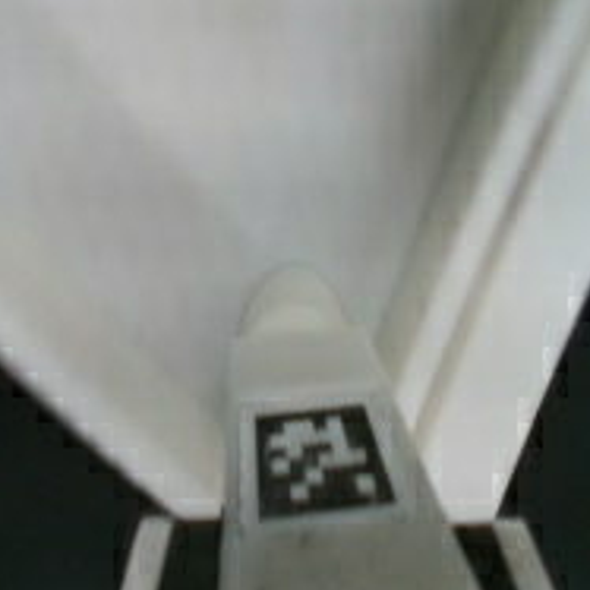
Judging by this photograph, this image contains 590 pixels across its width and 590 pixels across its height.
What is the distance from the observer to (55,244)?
14.1cm

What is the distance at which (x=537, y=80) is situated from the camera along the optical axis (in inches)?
4.43

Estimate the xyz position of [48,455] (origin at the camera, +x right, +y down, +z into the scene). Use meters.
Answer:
(-0.074, 0.027, 0.151)

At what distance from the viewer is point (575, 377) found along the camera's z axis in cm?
15.2

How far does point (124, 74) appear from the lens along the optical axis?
0.444 ft

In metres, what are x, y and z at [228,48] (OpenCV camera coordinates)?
(-0.018, -0.038, 0.135)

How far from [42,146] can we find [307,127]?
0.073 meters

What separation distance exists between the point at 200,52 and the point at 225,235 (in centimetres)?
2.9

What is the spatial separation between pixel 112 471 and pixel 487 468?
107 mm

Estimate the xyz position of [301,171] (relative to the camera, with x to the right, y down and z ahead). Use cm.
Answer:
(0.2, -2.0, 14.1)

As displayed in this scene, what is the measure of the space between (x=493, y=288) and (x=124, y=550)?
0.116m

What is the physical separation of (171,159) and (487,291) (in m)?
0.085

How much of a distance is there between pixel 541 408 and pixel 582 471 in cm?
1.9

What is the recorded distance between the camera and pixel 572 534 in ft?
0.524

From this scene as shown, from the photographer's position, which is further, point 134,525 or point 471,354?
point 134,525

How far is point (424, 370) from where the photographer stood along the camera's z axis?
12.2 cm

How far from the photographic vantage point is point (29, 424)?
0.149 meters

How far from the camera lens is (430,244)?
0.436 feet

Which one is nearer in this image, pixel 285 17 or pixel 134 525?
pixel 285 17

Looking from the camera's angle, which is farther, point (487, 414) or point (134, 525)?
point (134, 525)

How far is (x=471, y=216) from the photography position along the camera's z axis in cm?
11.7
